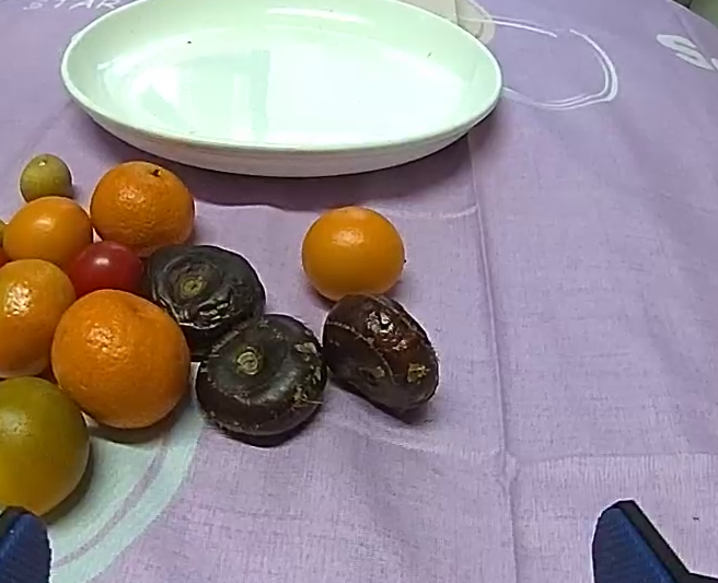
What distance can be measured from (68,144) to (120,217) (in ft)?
0.371

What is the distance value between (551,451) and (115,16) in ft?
1.239

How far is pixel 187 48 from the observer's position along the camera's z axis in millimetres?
430

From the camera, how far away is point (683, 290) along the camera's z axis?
288 mm

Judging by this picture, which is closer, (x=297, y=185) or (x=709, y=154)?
(x=297, y=185)

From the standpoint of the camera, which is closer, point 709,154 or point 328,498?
point 328,498

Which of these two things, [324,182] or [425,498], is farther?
[324,182]

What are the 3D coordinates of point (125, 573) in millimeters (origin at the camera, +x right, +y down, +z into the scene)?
(-67, 81, 174)

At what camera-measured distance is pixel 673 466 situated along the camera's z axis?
21.4 centimetres

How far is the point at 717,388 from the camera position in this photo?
0.243 metres

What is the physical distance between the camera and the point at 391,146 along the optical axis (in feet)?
0.979

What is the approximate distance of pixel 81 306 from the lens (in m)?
0.201

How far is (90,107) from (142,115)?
5.3cm

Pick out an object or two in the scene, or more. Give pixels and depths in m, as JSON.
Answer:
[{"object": "lone orange", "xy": [351, 254], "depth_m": 0.251}]

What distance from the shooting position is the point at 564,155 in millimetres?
366

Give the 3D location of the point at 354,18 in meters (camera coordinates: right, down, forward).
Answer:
(-0.002, -0.200, 0.465)

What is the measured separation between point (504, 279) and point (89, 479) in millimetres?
185

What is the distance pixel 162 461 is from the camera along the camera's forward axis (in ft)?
0.673
